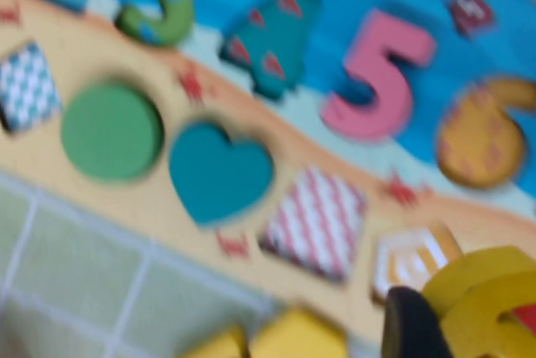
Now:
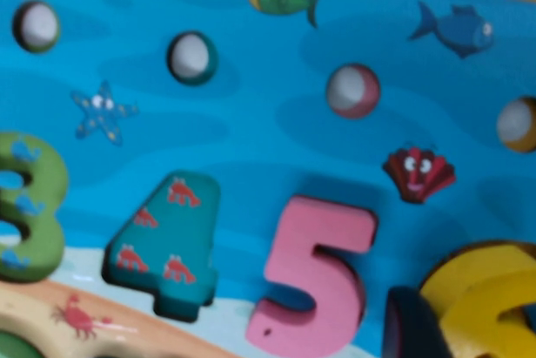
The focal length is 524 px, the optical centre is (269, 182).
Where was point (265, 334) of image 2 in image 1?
[338, 124]
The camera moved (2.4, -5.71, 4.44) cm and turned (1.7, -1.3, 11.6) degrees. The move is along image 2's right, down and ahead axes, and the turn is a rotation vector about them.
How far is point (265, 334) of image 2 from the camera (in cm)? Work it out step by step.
Match in image 1: (338, 124)
Lens distortion: small
Without the rotation = (338, 124) rotated by (-1.7, 1.3, -11.6) degrees = (338, 126)
Disparity in y = 126 - 334 = -208 px
Pixels from centre = 126 - 182 = -56 px
Depth = (focal length * move down - pixels from centre * move ahead) / disparity = (524 * (-5.71) - (-56) * 4.44) / (-208) = (-2992.04 - (-248.64)) / (-208) = -2743.4 / (-208) = 13.2 cm
